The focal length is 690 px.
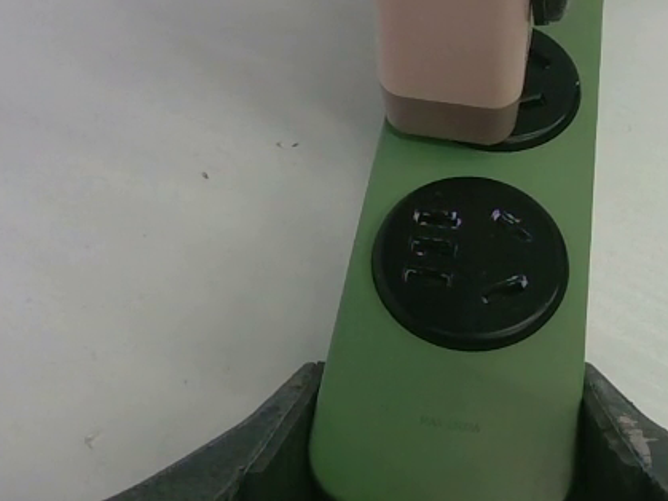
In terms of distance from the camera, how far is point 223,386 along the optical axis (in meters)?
0.157

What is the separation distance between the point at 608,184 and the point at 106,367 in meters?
0.129

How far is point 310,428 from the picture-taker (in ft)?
0.389

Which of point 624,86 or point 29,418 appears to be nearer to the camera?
point 29,418

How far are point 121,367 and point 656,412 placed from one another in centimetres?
12.0

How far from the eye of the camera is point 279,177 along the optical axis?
18.4cm

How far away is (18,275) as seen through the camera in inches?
6.97

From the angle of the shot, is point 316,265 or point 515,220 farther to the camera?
point 316,265

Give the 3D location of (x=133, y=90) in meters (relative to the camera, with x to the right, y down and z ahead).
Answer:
(-0.053, -0.043, 0.203)

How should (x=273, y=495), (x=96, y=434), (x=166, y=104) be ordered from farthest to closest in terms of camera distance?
(x=166, y=104) → (x=96, y=434) → (x=273, y=495)

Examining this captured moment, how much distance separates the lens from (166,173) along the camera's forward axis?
7.40 inches

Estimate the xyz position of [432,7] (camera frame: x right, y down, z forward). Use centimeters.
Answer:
(1.6, -3.8, 11.0)

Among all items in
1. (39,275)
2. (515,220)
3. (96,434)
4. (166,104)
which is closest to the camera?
(515,220)

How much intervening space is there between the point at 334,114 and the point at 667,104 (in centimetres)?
9.4

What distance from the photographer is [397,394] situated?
0.116 m

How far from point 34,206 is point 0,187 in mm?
11

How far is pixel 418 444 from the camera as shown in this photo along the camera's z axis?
0.111 meters

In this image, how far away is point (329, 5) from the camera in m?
0.214

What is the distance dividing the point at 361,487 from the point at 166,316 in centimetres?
7.5

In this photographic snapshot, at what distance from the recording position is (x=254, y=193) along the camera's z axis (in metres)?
0.182

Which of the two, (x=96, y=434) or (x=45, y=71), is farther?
(x=45, y=71)

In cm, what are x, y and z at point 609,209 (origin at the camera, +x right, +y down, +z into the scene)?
(7.1, -1.1, 16.9)

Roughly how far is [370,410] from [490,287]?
30mm
